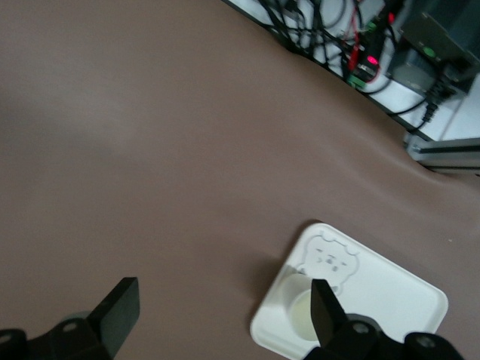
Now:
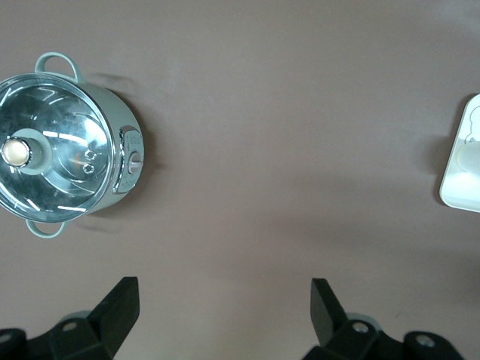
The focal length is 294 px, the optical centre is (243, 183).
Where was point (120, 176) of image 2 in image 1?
out of view
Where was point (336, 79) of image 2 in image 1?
[169, 151]
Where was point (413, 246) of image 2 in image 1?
out of view
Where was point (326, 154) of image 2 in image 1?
[129, 238]
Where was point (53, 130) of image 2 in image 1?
out of view
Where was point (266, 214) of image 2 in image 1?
[20, 295]
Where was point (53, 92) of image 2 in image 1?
out of view
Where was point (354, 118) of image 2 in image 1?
[177, 204]
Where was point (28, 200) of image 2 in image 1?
out of view
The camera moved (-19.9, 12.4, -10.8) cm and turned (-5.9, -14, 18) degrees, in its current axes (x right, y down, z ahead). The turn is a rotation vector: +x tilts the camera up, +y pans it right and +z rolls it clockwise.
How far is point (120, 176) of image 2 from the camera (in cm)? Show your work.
Same point in image 1: out of view, so can't triangulate
Depth ≈ 49.1 cm
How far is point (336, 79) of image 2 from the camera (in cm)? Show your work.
Same point in image 1: (169, 151)
Lens distortion: small
With the camera's turn undone = (169, 151) rotated by (5.9, 14, -18) degrees = (230, 135)
Disparity in x = 230 − 336 = -106 px
Pixels from centre = 230 − 243 = -13 px
Depth = (focal length × move right − pixels from centre × move ahead) / disparity = (294 × (-19.9) − (-13) × (-10.8)) / (-106) = (-5850.6 − 140.4) / (-106) = -5991 / (-106) = 56.5 cm
